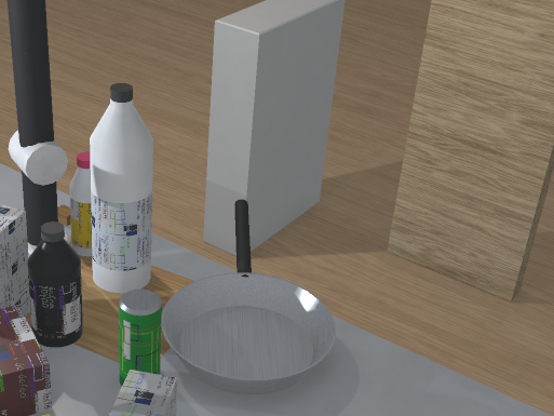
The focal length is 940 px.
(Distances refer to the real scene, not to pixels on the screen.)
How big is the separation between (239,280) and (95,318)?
21.5cm

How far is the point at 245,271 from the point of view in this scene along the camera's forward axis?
1.390 meters

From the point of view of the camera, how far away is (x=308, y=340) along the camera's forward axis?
132.8cm

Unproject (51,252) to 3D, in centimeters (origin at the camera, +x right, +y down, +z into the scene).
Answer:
(-29.3, 5.7, 121.3)

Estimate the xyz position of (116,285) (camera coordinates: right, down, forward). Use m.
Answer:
(-0.238, 0.115, 1.386)

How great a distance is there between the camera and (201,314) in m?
1.357

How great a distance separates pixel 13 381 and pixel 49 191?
35.0 cm

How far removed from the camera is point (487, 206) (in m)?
2.725

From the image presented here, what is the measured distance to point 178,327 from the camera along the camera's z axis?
131.1cm

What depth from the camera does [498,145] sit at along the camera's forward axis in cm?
263.2

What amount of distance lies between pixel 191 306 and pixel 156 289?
0.291ft

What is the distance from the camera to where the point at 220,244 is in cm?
290.7

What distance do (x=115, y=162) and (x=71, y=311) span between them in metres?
0.210

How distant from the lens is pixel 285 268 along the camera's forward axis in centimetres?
285.9

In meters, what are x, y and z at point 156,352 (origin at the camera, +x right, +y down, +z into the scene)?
(-0.153, 0.183, 1.184)

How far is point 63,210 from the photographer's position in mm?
1547
